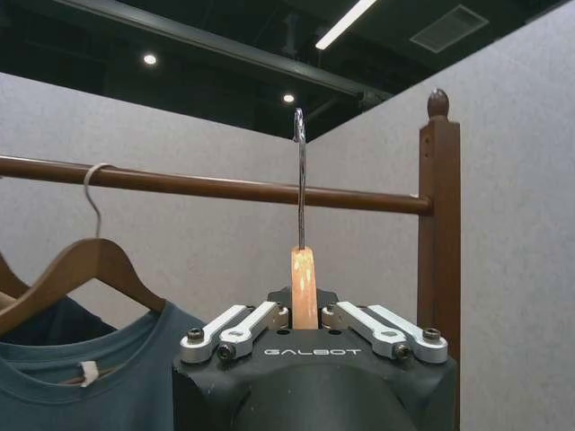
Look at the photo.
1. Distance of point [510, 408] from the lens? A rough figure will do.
4 feet
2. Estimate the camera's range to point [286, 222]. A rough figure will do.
8 feet
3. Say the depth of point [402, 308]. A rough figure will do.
5 feet
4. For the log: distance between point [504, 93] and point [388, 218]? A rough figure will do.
2 feet
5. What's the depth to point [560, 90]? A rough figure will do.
4 feet
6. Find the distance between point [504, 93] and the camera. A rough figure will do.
4 feet
